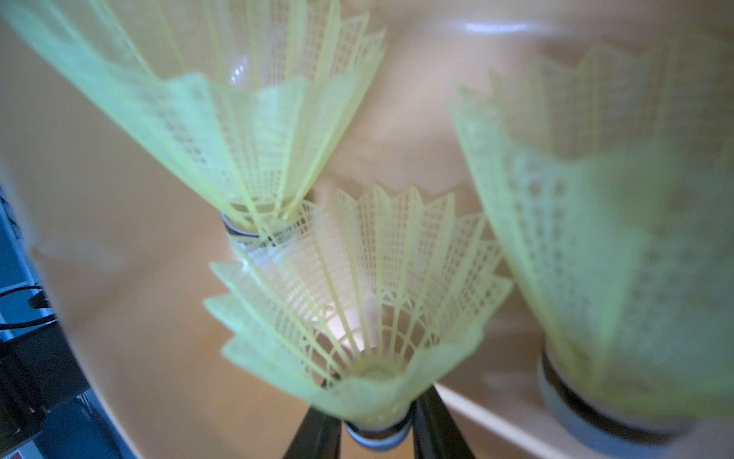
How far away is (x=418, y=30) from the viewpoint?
0.203 ft

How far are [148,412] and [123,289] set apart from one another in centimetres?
4.5

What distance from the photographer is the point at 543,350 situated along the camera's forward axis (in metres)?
0.073

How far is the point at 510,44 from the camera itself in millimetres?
57

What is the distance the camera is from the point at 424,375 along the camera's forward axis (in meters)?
0.071

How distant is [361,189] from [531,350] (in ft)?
0.237

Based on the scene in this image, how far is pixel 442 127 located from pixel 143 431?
0.145 metres

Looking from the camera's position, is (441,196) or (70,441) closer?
(441,196)

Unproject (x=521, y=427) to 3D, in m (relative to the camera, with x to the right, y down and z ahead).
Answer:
(0.053, 0.062, 0.089)

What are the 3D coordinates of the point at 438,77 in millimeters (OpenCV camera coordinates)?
(17, -36, 63)

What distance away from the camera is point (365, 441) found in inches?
2.95

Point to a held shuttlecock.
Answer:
[358,297]

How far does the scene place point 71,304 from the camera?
0.089 meters

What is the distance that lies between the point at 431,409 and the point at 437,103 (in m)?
0.078

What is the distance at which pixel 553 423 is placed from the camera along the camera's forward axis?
0.083m

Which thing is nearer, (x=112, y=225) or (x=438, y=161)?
(x=438, y=161)

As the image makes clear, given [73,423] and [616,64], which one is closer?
[616,64]

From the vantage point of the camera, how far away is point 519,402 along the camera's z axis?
0.087 meters
